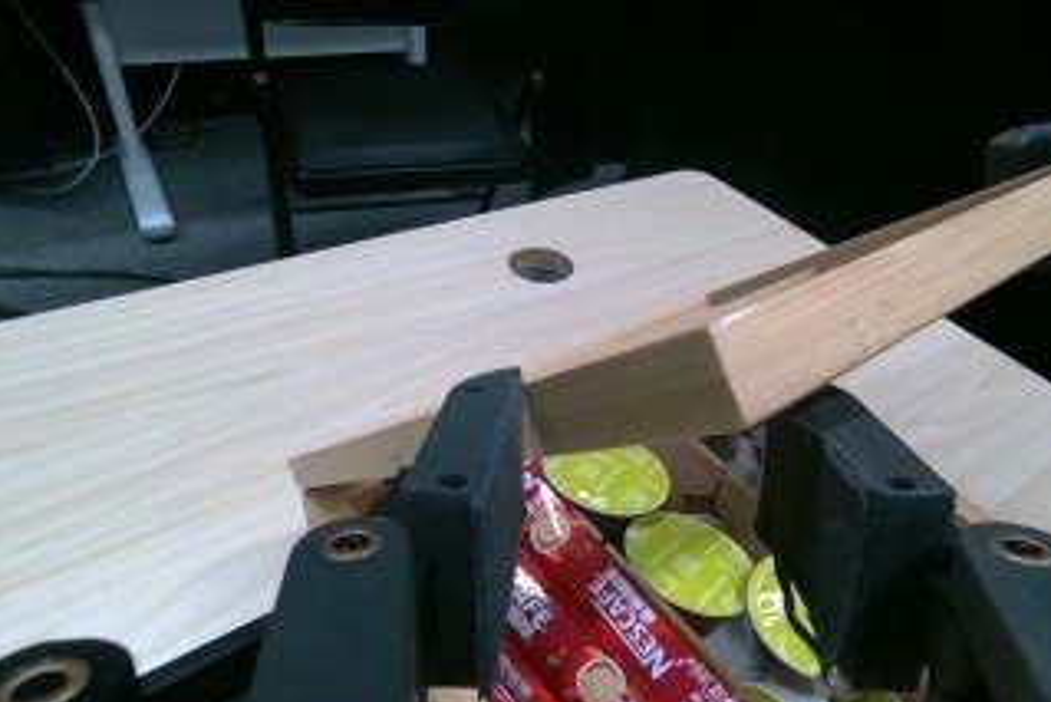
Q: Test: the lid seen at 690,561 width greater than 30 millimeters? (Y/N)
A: Y
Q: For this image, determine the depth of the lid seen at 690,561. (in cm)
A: about 26.5 centimeters
